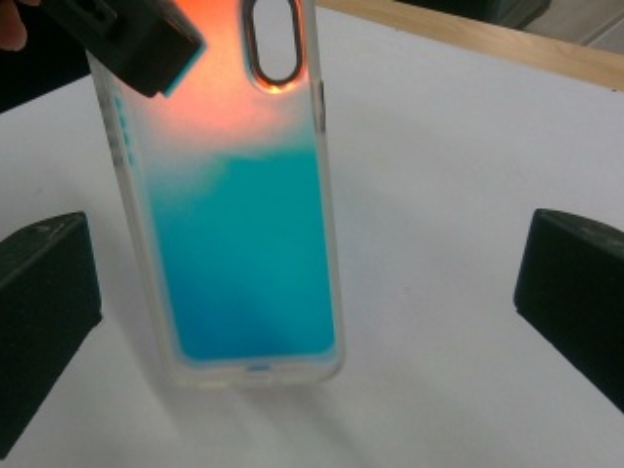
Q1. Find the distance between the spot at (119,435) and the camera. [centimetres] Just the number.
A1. 18.6

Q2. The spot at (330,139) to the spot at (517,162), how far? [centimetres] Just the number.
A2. 12.8

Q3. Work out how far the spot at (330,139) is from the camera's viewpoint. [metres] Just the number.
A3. 0.323

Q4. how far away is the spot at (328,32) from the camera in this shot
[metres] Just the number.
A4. 0.446

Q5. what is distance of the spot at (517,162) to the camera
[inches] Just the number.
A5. 11.5

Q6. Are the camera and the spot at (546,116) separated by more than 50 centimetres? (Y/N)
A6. N

